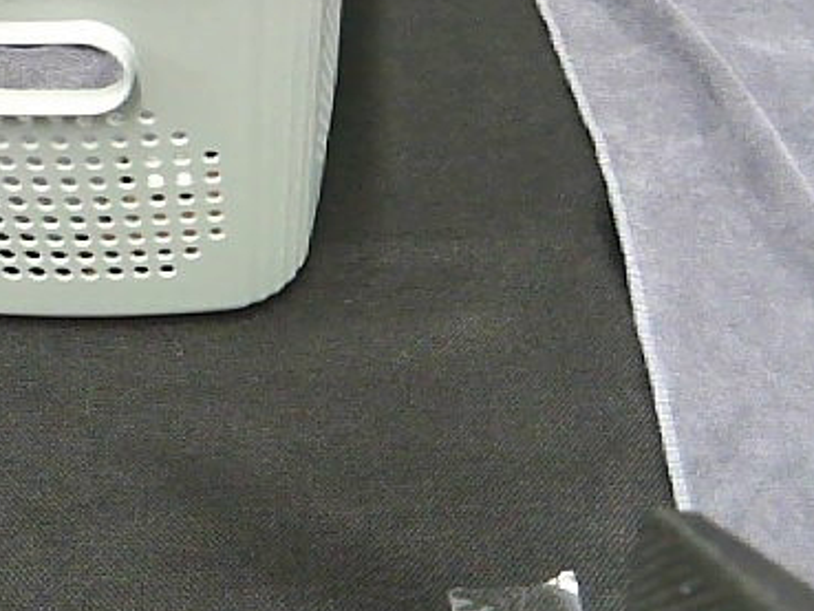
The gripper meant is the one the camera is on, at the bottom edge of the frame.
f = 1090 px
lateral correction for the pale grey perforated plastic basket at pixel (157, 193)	left
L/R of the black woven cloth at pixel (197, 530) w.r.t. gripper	left
